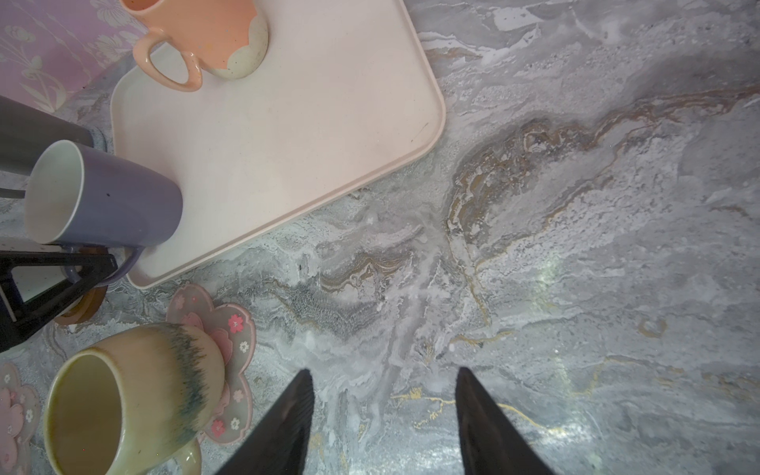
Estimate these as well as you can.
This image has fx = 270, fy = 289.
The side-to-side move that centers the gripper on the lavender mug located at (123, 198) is 23.4 centimeters to the left.
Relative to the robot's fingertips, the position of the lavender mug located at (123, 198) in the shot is higher.
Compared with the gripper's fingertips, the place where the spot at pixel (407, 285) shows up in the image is higher.
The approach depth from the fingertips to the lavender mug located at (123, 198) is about 17.1 centimeters.
